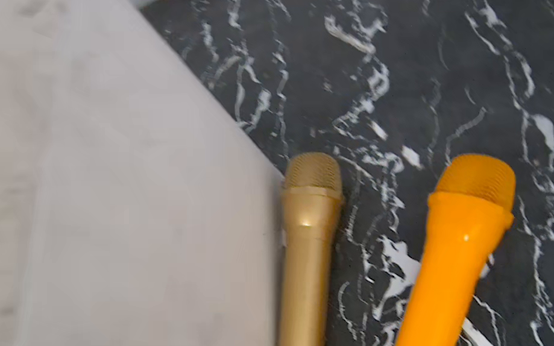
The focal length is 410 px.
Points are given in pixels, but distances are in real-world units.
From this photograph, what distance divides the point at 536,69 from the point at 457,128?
64 mm

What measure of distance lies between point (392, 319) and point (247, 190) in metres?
0.136

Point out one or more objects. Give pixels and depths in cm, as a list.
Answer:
- gold microphone (305, 308): 28.1 cm

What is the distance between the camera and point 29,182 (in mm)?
125

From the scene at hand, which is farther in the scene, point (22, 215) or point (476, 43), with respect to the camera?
point (476, 43)

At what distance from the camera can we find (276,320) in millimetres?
297

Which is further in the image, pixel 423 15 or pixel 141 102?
pixel 423 15

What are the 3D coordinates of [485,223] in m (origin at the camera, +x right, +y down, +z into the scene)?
(0.125, 0.030, 0.253)

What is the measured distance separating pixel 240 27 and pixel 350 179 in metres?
0.210

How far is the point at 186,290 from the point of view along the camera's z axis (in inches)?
7.66

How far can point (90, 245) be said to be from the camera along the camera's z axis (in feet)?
0.468

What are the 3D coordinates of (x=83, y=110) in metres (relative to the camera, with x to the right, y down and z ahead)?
(-0.074, -0.022, 0.153)

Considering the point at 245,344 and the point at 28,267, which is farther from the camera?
the point at 245,344

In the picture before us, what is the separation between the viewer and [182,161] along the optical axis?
21.3 centimetres

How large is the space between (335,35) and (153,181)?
0.269 metres

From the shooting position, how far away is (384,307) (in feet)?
0.966

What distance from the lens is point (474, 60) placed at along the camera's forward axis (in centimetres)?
34.0

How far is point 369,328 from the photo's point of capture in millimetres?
292
